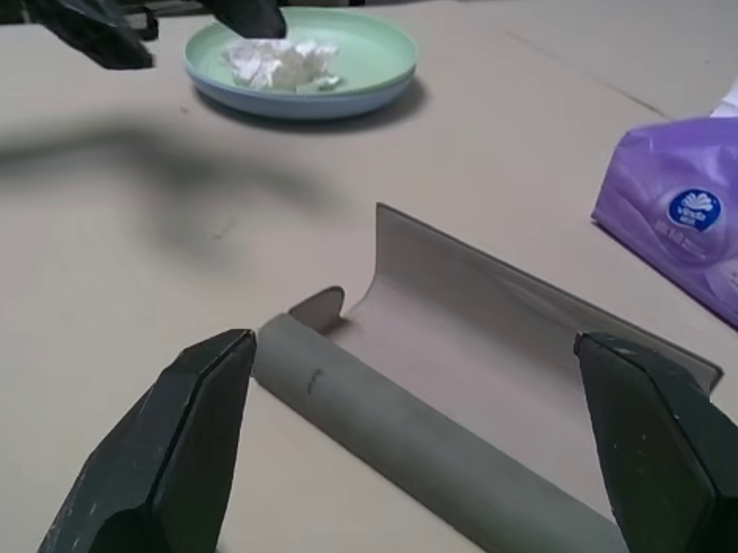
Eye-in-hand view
Out of the crumpled white tissue wad at (278, 66) and the point at (144, 307), the one further from the camera is the crumpled white tissue wad at (278, 66).
Out of the point at (383, 13) and the point at (531, 104), the one further from the camera is the point at (383, 13).
Out of the point at (578, 122) and the point at (528, 531), the one further from the camera is the point at (578, 122).
